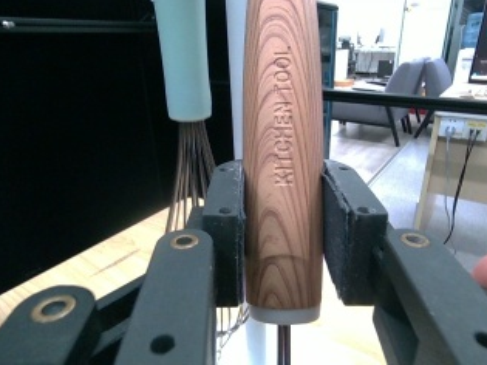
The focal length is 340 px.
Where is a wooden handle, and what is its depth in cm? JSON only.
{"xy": [282, 160], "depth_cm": 9.2}
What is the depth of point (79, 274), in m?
0.51
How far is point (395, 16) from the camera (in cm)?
395.5
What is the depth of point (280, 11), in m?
0.09
